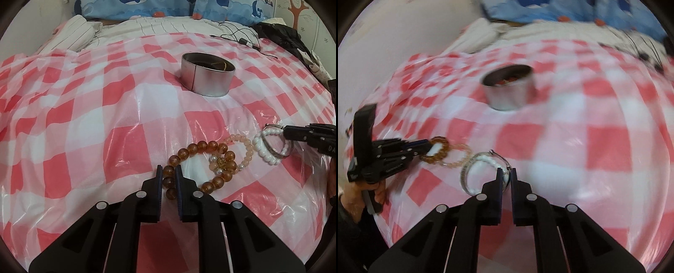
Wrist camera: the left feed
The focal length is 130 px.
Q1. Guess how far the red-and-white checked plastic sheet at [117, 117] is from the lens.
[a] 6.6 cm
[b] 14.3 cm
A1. [b] 14.3 cm

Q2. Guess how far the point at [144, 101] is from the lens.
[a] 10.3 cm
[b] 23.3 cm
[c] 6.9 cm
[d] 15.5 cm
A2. [d] 15.5 cm

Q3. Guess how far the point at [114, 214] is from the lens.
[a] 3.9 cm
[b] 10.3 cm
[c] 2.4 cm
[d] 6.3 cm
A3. [d] 6.3 cm

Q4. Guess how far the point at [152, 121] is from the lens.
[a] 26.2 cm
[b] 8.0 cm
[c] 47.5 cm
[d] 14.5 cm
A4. [d] 14.5 cm

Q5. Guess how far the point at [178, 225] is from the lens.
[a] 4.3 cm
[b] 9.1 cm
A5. [b] 9.1 cm

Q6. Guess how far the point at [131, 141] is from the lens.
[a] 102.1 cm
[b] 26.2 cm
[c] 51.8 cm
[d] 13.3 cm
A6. [d] 13.3 cm

